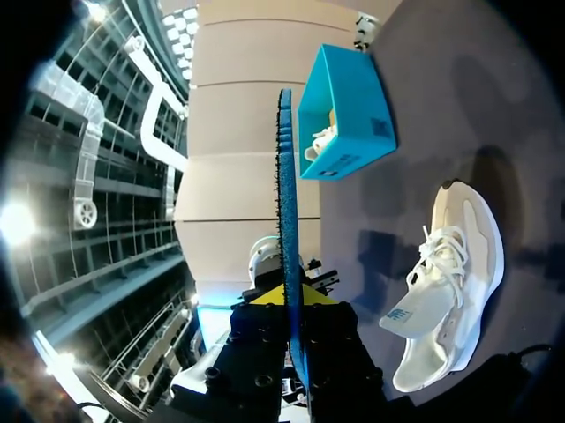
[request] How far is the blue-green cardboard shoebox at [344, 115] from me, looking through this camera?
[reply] 30.6 cm
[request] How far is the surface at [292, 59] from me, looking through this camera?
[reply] 143.3 cm
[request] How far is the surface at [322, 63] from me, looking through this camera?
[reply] 38.0 cm
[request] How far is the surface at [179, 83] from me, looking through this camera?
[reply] 410.3 cm
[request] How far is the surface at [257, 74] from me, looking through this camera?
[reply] 147.7 cm
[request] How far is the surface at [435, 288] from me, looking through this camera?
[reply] 13.9 cm
